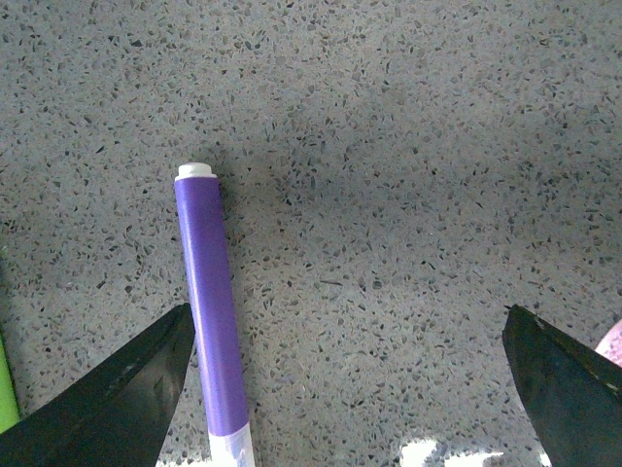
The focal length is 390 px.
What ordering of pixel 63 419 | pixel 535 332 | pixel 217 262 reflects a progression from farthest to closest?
pixel 217 262 → pixel 535 332 → pixel 63 419

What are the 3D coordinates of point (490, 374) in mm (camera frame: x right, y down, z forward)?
(68, 51, 146)

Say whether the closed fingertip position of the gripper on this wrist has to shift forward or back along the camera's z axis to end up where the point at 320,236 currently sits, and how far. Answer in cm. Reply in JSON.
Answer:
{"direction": "forward", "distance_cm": 4.6}

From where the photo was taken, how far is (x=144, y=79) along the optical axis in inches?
5.85

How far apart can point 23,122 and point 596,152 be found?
0.721 feet

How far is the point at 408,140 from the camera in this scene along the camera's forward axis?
0.146 meters

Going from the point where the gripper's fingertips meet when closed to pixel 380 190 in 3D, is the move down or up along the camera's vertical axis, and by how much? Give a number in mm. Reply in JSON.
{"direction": "up", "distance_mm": 40}

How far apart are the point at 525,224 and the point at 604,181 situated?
34 millimetres

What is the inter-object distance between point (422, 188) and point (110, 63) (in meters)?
0.129

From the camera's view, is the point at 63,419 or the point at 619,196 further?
the point at 619,196

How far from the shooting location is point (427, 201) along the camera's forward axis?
0.147 m

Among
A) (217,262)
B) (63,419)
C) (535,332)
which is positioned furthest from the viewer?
(217,262)

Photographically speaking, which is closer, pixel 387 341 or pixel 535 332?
pixel 535 332

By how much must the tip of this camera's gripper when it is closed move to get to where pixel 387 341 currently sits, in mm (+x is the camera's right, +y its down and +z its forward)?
(20, 17, 45)

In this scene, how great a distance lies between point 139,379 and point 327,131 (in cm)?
10.7

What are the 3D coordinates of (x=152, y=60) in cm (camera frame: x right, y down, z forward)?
(-6.1, -6.9, 14.9)

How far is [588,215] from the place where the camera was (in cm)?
14.5

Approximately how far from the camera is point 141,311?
149 mm

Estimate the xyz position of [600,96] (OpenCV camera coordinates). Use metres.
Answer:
(0.109, -0.053, 0.144)

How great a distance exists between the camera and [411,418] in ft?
0.481

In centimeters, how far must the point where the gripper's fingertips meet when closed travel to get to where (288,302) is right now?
5.0

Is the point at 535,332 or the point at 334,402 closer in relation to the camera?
the point at 535,332

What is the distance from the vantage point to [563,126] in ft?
0.476

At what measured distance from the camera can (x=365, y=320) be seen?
14.7cm

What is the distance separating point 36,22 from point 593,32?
8.39 inches

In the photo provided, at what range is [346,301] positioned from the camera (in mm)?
148

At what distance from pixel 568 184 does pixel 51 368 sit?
0.690 feet
